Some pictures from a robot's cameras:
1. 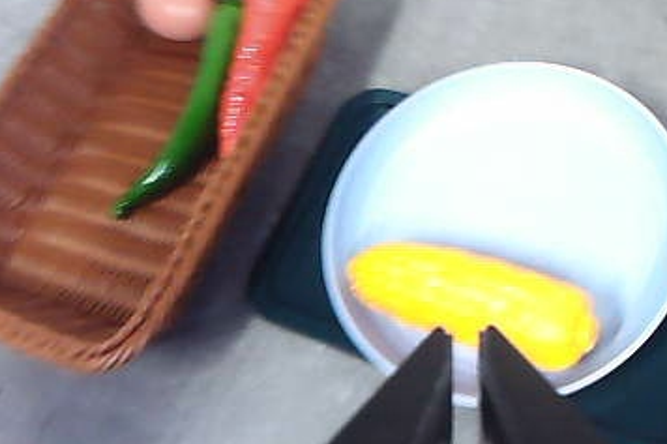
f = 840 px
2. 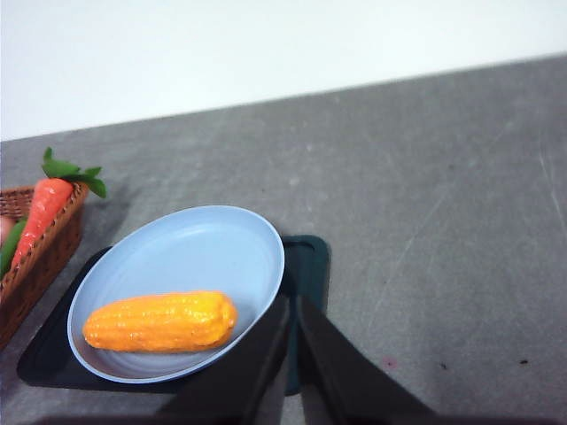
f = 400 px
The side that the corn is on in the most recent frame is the left.
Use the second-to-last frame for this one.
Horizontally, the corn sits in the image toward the right.
